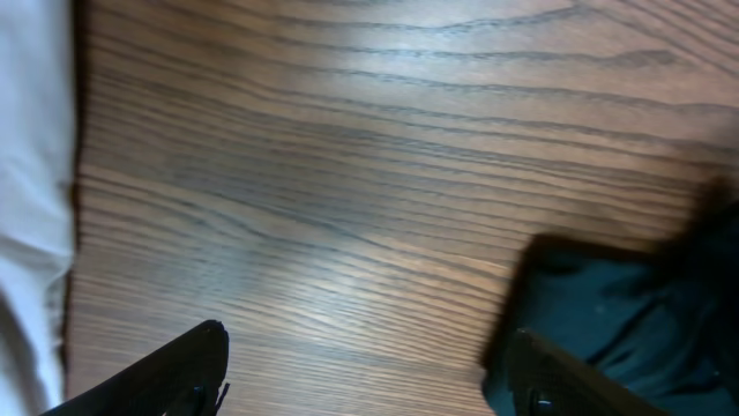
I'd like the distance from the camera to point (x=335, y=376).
21.6cm.
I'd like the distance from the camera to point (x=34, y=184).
13.8cm.
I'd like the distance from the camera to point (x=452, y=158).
16.9cm.
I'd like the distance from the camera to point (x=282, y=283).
18.5cm.
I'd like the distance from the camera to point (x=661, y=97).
16.9cm.
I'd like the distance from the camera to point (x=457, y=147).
16.7cm.
